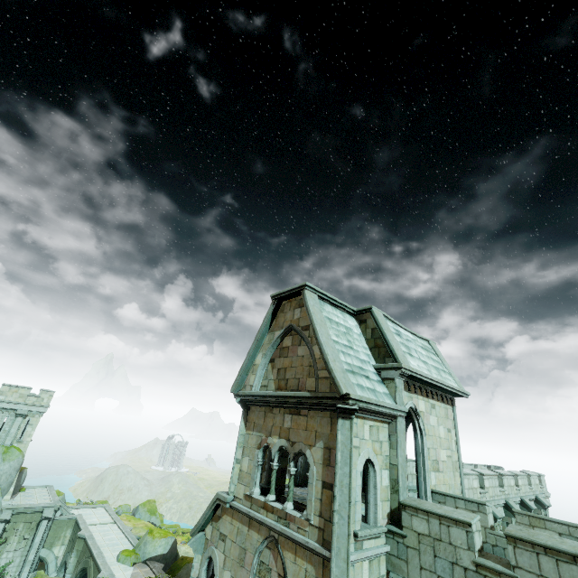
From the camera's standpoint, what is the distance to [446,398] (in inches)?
582

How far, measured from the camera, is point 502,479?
17.3 meters

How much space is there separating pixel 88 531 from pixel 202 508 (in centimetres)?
5353

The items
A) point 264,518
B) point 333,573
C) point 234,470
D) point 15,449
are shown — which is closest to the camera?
point 333,573

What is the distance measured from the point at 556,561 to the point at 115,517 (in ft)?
139

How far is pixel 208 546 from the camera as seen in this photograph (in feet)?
38.8

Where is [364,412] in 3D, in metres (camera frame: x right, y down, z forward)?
(2.54, 4.16, 9.75)

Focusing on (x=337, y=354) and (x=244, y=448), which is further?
(x=244, y=448)

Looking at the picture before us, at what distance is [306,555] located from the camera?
861 cm

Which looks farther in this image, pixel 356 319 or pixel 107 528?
pixel 107 528

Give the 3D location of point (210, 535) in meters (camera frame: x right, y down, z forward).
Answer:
(-3.24, 10.19, 11.97)

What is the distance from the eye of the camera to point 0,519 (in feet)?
91.6

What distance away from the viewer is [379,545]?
9.03 metres

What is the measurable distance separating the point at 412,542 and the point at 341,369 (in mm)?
5365

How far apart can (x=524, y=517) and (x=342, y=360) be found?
7669 millimetres

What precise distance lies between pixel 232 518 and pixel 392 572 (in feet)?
19.7

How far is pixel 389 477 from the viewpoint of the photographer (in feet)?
33.4

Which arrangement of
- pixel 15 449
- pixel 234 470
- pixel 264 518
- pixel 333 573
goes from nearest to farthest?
pixel 333 573, pixel 264 518, pixel 234 470, pixel 15 449

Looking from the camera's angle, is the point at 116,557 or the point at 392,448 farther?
the point at 116,557

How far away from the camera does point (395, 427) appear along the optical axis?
1067cm

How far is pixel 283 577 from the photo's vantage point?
8.99 metres

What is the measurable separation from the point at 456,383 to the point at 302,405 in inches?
365

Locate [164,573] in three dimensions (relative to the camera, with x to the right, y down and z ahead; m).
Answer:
(-10.08, 23.07, 23.47)
